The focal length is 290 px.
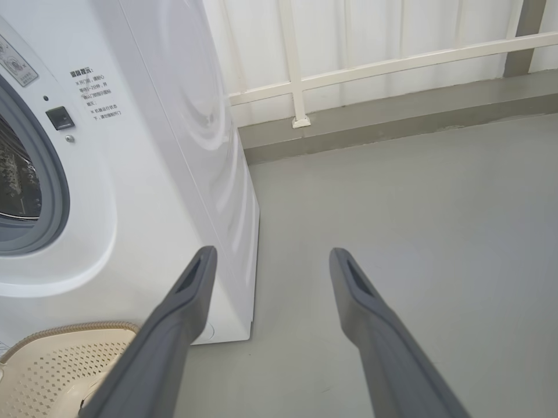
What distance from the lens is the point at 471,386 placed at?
0.41m

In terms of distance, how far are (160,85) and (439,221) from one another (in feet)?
2.12

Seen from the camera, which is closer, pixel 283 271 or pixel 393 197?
pixel 283 271

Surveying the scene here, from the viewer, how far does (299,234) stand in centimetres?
74.2

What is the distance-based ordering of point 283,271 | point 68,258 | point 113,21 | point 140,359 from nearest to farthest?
1. point 140,359
2. point 113,21
3. point 68,258
4. point 283,271

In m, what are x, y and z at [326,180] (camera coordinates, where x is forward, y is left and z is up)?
(0.916, -0.148, 0.087)

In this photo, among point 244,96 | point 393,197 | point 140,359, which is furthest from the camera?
point 244,96

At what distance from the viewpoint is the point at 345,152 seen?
3.416 ft

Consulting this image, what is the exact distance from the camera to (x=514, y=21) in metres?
0.89

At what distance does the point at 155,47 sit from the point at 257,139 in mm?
798

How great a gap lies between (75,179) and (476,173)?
90.4 cm

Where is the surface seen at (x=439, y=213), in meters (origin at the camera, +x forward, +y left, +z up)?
(0.702, -0.382, -0.011)

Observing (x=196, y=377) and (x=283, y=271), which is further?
(x=283, y=271)

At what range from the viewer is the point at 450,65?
1094mm

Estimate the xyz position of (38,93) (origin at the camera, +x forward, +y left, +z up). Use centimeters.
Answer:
(26.6, 23.8, 11.5)

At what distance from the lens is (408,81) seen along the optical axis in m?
1.14

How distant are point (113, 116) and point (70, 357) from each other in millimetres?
487

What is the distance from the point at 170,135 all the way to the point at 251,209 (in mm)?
416

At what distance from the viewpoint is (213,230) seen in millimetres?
406

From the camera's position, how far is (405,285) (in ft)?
1.86

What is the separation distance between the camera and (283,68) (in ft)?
3.36

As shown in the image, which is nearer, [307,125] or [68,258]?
[68,258]

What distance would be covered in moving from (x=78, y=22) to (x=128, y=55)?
44mm
